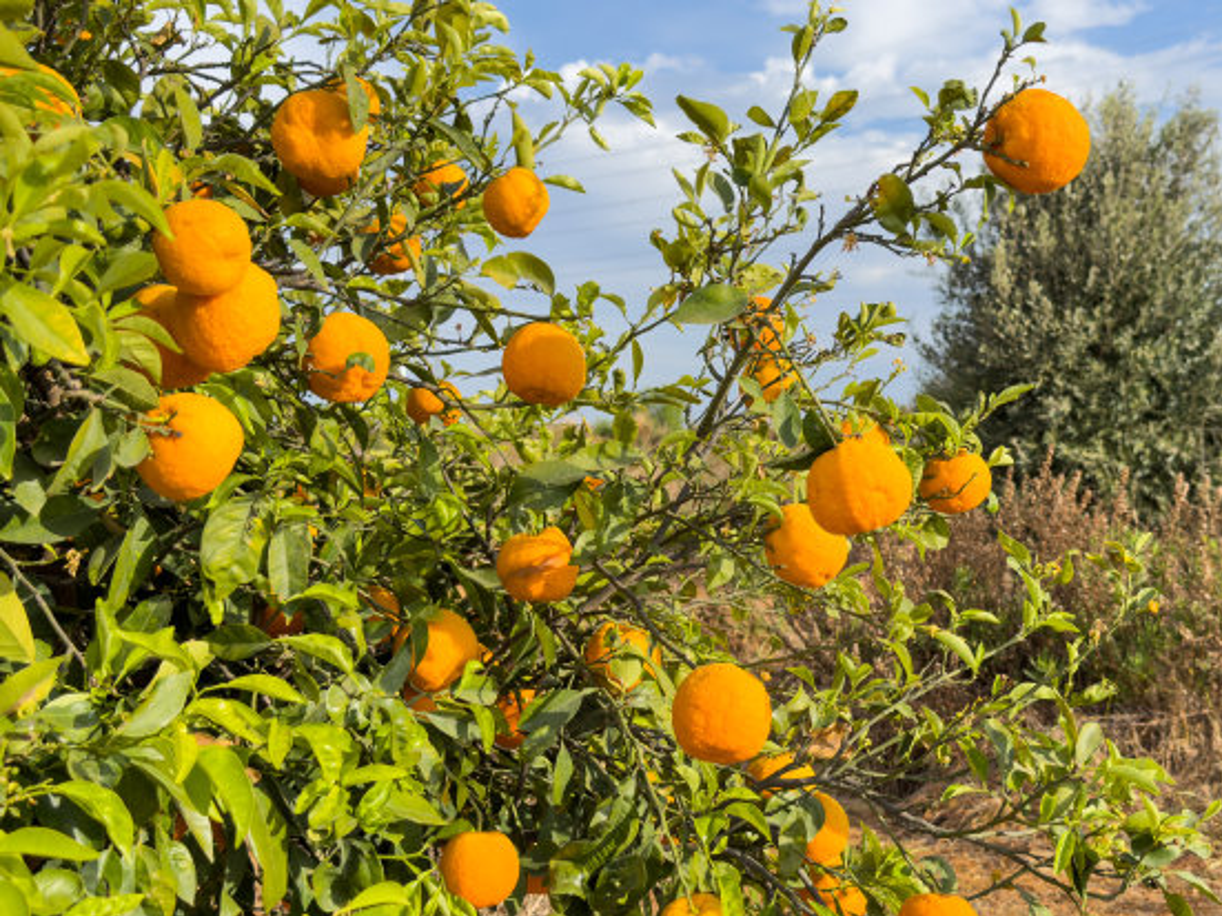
<question>How wide should I open the fingers to get around the orange fruit near (320, 138)?
A. 73 millimetres
B. 121 millimetres</question>
<answer>A. 73 millimetres</answer>
<question>How far back from the lens is the orange fruit near (320, 138)?
A. 1080 millimetres
B. 583 millimetres</question>
<answer>A. 1080 millimetres</answer>
<question>how far away is the green leaf near (262, 686) from the camera in this shot
A. 597 millimetres
B. 1497 millimetres
C. 945 millimetres</question>
<answer>C. 945 millimetres</answer>
